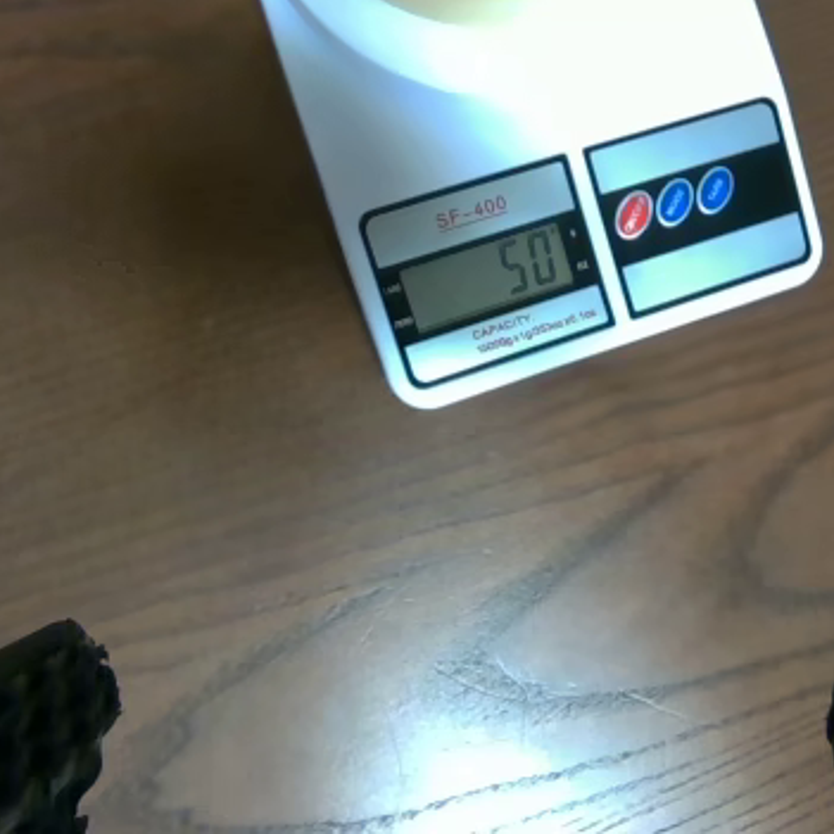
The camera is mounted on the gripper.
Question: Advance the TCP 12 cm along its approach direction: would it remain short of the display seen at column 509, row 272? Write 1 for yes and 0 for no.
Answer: 1

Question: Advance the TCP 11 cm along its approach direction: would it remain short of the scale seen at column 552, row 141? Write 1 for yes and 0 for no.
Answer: 1

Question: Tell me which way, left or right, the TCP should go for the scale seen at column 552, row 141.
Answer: Should be right.

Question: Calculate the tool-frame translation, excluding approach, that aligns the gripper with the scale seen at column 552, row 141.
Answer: Go 2.3 cm right and 4.1 cm up.

